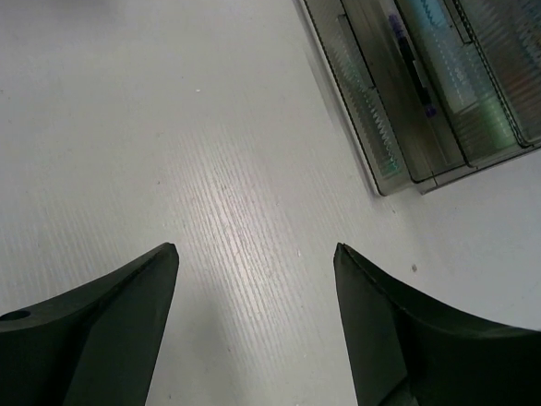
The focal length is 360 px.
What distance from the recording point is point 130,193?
0.285m

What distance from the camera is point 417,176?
1.035 feet

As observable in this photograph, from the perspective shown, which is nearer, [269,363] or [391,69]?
[269,363]

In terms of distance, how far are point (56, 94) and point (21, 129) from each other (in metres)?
0.039

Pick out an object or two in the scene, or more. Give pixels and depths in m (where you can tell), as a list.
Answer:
- dark pen (411, 60): 0.329 m
- clear drawers (418, 88)

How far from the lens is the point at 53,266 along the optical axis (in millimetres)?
260

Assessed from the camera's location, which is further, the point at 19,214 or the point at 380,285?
the point at 19,214

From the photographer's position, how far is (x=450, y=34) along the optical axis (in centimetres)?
27.8

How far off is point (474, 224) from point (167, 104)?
1.030ft

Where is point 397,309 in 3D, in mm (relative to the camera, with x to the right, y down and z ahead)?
(30, 25, 83)

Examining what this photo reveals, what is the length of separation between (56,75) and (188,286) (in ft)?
0.660

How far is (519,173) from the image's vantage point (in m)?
0.389

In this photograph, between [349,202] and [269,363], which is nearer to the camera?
[269,363]

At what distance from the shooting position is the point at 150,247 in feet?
0.916

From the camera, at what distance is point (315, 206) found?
1.053 feet

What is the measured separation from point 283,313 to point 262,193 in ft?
0.334

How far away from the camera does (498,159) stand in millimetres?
266

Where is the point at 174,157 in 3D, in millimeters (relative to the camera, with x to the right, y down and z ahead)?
(-80, -38, 300)
